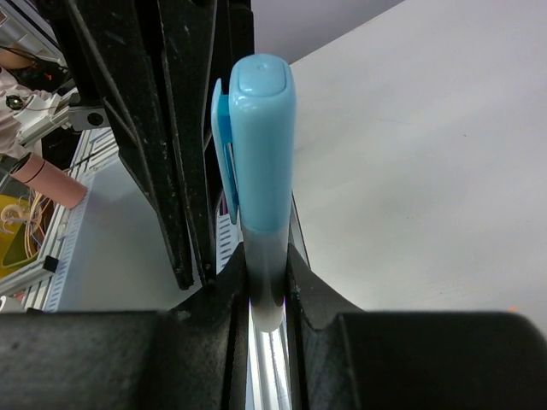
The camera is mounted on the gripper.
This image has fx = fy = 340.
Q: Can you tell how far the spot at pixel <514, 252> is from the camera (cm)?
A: 30.3 cm
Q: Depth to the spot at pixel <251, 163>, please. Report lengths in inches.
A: 3.1 in
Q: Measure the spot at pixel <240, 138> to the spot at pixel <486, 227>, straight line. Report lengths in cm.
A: 33.6 cm
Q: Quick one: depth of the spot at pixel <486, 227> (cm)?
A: 32.6 cm
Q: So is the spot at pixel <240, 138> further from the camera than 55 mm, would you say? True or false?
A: true
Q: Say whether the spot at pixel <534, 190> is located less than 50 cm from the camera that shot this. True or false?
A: true
